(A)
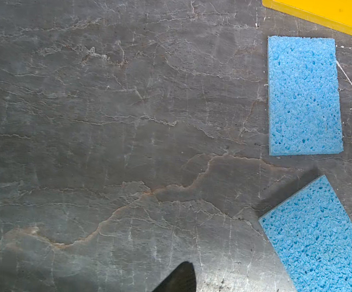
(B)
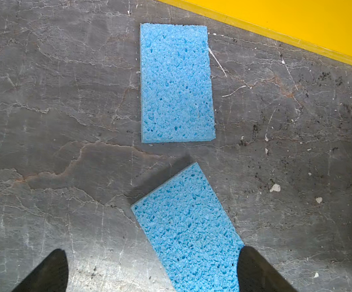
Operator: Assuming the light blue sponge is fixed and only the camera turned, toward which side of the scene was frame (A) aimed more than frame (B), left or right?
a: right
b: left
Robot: b
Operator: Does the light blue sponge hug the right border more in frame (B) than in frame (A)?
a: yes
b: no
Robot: b
